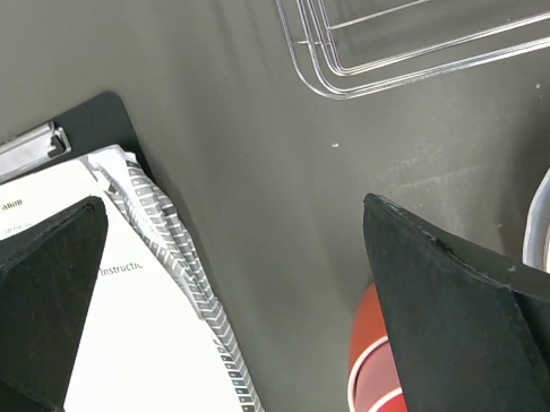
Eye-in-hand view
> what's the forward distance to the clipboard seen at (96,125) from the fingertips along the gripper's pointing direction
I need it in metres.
Moving straight along its axis, the tool tip reaches the level of the clipboard seen at (96,125) after 0.162 metres.
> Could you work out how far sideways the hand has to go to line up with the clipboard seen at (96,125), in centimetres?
Measured left/right from the fingertips, the clipboard seen at (96,125) sits 11.0 centimetres to the left.
